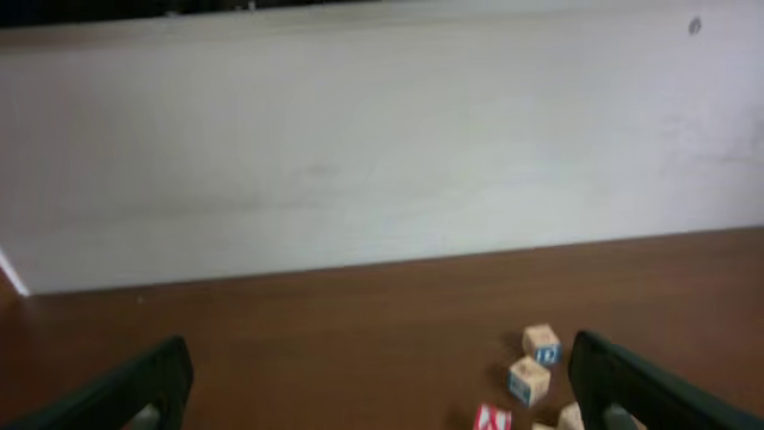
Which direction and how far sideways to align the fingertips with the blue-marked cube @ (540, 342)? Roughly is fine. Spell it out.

Right by eighteen centimetres.

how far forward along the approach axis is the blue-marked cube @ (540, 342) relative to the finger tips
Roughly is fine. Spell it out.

Twenty-six centimetres.

